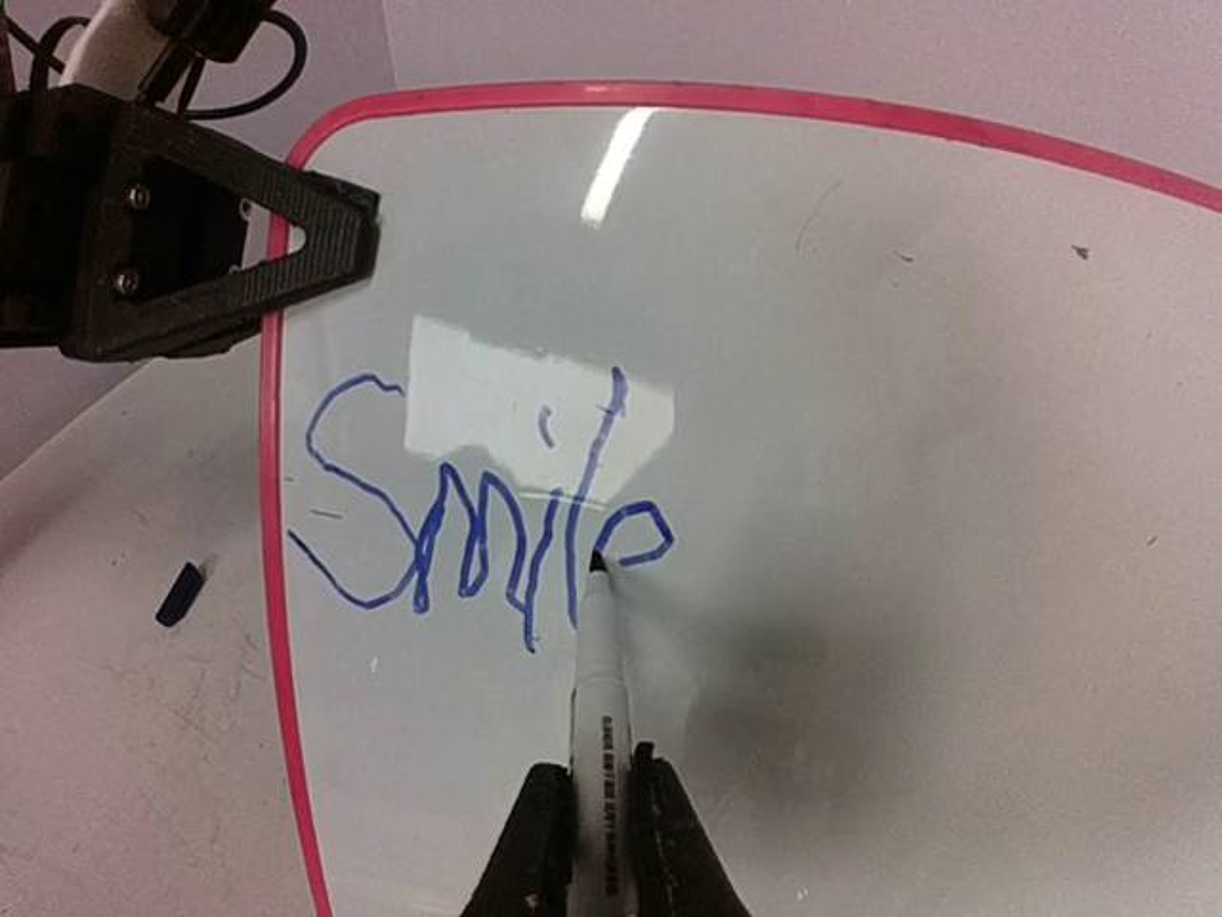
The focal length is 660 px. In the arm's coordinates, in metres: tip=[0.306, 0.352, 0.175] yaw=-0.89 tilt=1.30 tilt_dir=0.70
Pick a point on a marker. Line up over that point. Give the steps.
Marker: pixel (598, 669)
Where the gripper would land: (611, 790)
Offset right in the image: about -0.002 m
Offset up in the image: about 0.022 m
Image right, in the arm's axes = (cos(yaw), sin(yaw)) = (cos(-0.89), sin(-0.89)) = (0.629, -0.777)
Image up, in the arm's axes = (-sin(yaw), cos(yaw)) = (0.777, 0.629)
Move = offset right * image right + offset up * image up = -0.002 * (0.629, -0.777) + 0.022 * (0.777, 0.629) = (0.016, 0.015) m
New position = tip + move = (0.306, 0.352) + (0.016, 0.015) = (0.322, 0.367) m
Length of the move = sqrt(0.016^2 + 0.015^2) = 0.022 m
Already lined up (within 0.02 m)? 0.022 >= 0.02, so no
